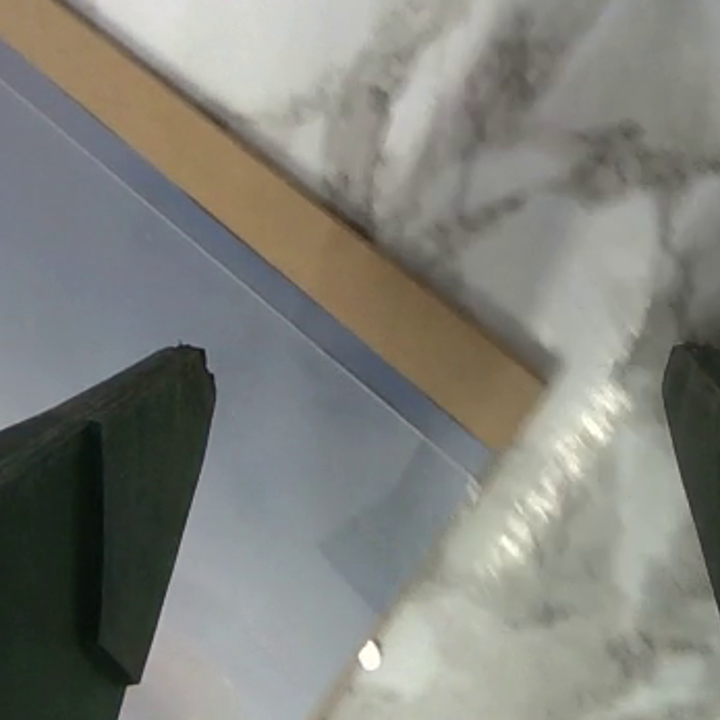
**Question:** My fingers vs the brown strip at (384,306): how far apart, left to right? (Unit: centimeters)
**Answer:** 1.2 centimeters to the left

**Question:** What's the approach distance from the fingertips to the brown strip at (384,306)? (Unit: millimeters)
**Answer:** 25 millimeters

